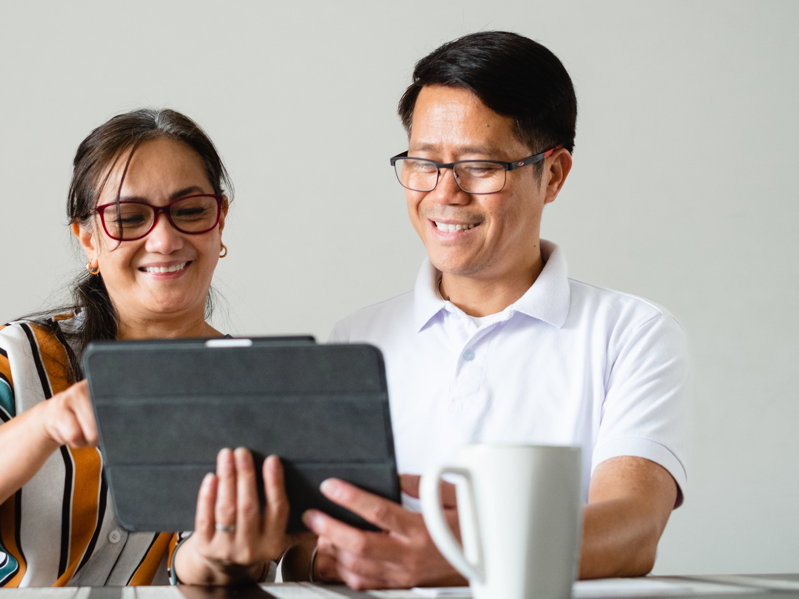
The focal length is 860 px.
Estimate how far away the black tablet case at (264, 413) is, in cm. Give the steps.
Edge pixels: (99, 439), (391, 431)
Physical size ≈ 27.5 cm
Apparent size = √((391 − 99)² + (439 − 431)²) = 292 px
Depth = focal length × physical size ÷ apparent size = 860 × 27.5 ÷ 292 = 81.0 cm
